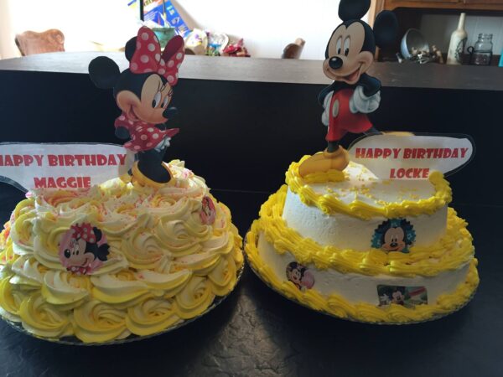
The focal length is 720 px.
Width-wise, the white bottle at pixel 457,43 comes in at 8cm.
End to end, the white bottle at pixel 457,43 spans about 28cm.
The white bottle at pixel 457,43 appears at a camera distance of 388cm.
